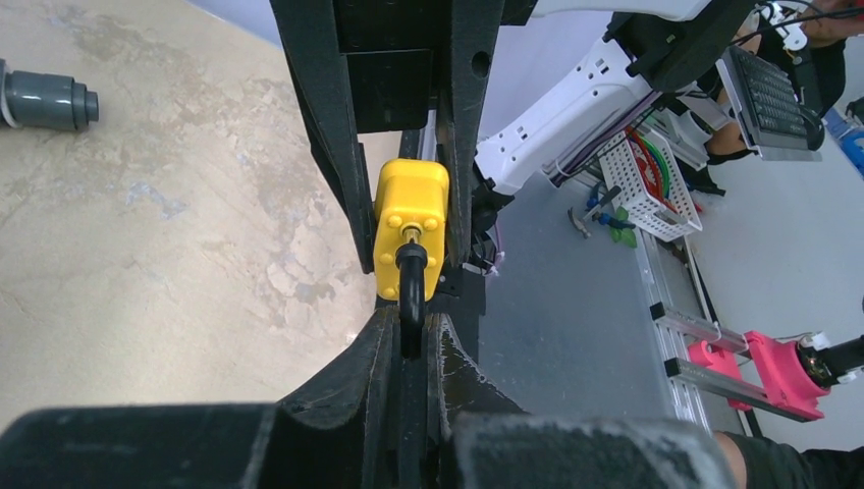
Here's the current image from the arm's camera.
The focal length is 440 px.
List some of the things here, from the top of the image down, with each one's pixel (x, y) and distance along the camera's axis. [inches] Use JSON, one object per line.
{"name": "black keyboard", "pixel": [769, 93], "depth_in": 26.3}
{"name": "gray plastic cylinder", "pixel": [33, 99], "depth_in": 16.3}
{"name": "white plastic basket", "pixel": [618, 165], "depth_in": 37.9}
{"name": "pink plastic bracket", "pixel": [723, 362], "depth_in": 33.6}
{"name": "pink plastic bracket", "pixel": [786, 383], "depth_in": 33.4}

